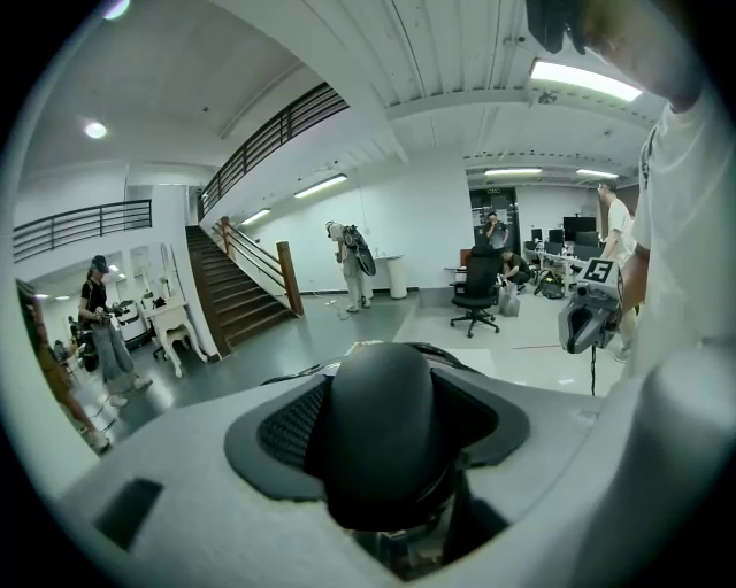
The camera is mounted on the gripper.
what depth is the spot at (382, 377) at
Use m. approximately 0.10 m
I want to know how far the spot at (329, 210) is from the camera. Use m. approximately 3.50 m
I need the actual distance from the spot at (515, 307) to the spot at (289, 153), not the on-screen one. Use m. approximately 4.29 m
